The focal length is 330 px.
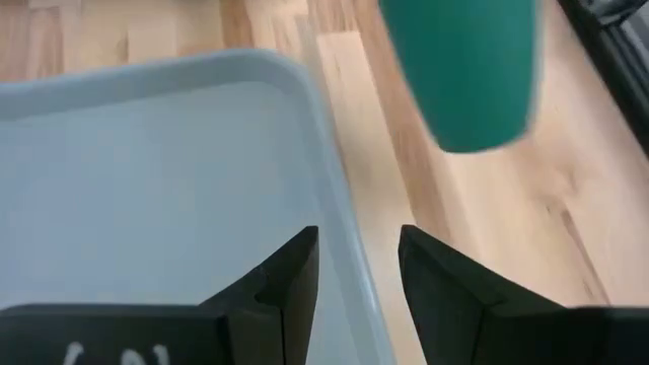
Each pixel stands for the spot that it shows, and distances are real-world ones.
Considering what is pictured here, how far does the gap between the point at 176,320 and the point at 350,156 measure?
0.251m

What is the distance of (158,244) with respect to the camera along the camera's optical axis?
9.63 inches

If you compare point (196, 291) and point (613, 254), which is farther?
point (613, 254)

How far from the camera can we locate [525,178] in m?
0.281

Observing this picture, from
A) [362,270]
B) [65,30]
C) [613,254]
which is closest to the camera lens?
[362,270]

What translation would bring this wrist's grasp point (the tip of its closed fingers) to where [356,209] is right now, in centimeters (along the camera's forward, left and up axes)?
(15.5, -1.2, -0.1)

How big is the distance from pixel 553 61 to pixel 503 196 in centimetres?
16.6

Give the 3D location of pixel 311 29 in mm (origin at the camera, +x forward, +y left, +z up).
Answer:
(327, 16, 155)

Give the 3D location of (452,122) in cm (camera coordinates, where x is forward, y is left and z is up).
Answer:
(17.7, -6.8, 3.4)

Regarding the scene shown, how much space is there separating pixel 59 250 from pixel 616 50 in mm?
518

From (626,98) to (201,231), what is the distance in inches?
15.76

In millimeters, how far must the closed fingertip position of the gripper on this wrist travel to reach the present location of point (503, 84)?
111

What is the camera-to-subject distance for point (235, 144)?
0.908 feet

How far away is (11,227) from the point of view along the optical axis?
24.3 cm

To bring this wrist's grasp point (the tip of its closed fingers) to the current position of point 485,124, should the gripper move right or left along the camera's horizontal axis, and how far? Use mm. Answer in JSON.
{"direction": "right", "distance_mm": 71}

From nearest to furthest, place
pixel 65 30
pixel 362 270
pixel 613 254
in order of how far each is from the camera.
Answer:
pixel 362 270 → pixel 613 254 → pixel 65 30

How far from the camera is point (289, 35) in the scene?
0.323m

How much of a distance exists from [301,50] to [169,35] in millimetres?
128

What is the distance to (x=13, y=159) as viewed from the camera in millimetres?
262

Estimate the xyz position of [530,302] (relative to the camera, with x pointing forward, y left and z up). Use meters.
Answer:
(0.060, -0.037, -0.022)

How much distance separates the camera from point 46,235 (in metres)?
0.243

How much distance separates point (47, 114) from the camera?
27.7cm

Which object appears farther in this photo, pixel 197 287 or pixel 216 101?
pixel 216 101

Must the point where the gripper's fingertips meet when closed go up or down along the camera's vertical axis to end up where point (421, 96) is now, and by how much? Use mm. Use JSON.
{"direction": "up", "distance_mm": 67}

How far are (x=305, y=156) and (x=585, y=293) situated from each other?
0.796 ft

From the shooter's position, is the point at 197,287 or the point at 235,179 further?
the point at 235,179

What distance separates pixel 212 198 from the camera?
0.851 feet
